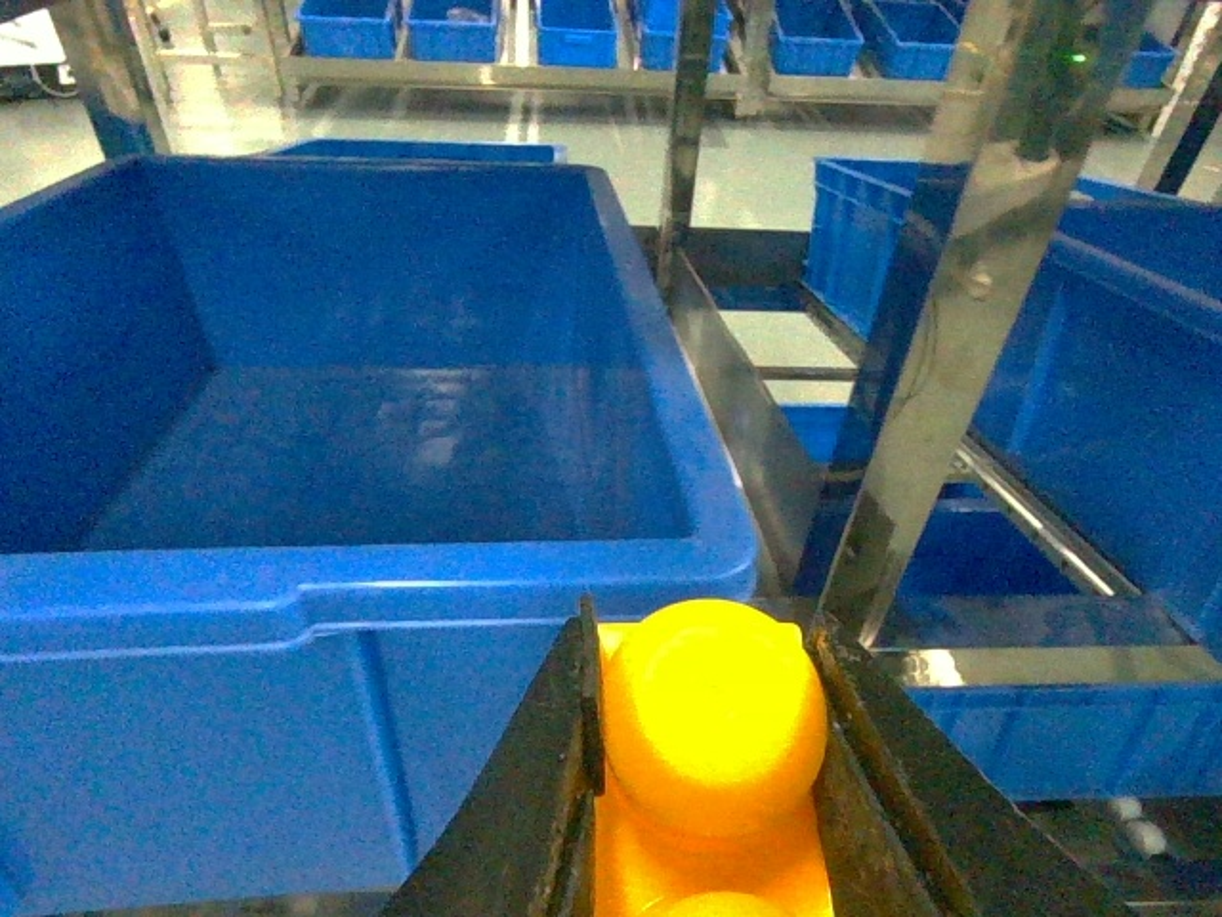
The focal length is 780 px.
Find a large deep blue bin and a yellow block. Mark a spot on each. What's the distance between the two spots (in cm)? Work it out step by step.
Large deep blue bin: at (340, 419), depth ≈ 59.4 cm
Yellow block: at (715, 711), depth ≈ 8.4 cm
Difference across the image ≈ 24.2 cm
Depth difference = 59.4 − 8.4 = 51.0 cm
Total distance = √(difference across the image² + depth difference²) = √(24.2² + 51.0²) = 56.5 cm
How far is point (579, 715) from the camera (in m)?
0.079
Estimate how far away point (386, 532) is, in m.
0.488
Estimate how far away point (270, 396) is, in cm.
61.8
